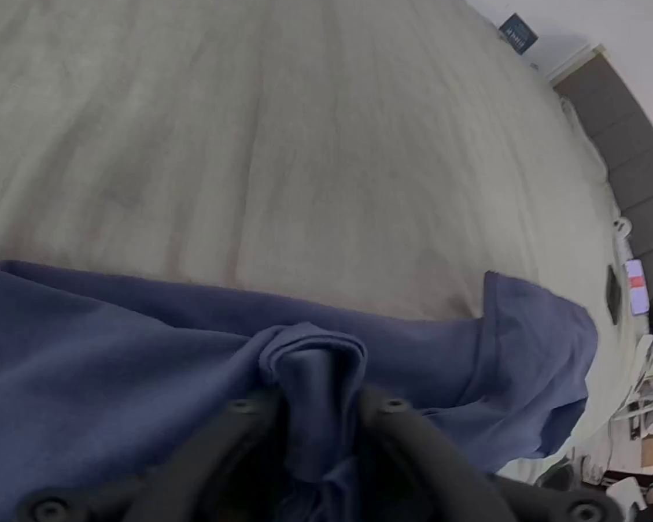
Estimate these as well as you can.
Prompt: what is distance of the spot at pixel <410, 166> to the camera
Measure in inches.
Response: 9.6in

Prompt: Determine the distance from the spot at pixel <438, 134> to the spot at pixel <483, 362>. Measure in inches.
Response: 8.5in

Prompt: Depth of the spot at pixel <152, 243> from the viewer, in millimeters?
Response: 128mm

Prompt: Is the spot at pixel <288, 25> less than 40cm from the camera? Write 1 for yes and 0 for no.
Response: 1

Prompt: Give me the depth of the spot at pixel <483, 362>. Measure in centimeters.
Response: 17.1cm

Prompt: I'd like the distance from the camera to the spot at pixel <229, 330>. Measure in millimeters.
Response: 130mm

